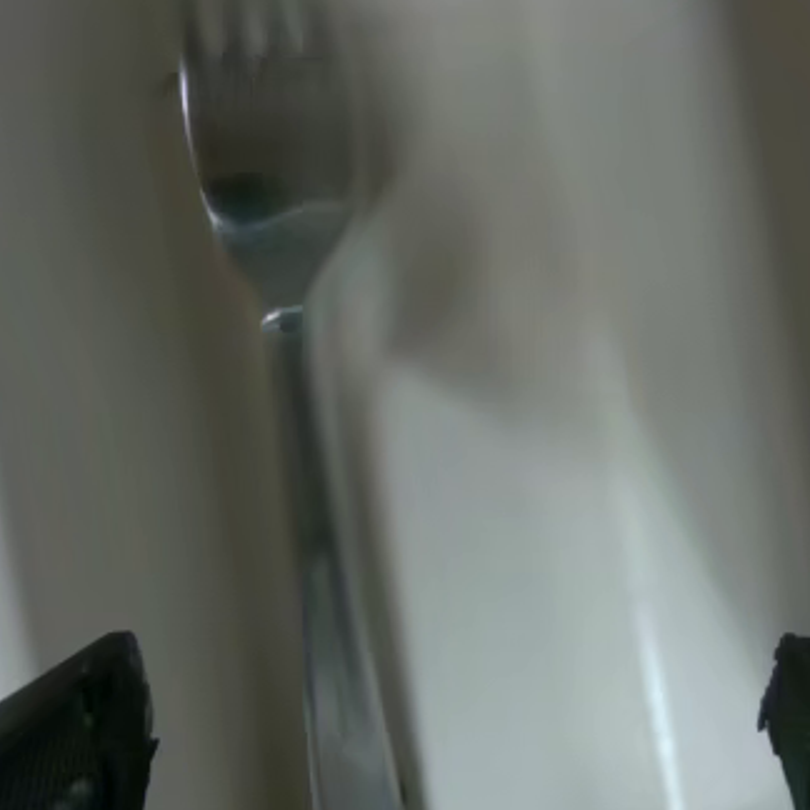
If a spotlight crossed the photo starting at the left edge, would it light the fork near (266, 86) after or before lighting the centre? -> before
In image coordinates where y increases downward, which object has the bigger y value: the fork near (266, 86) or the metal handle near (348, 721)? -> the metal handle
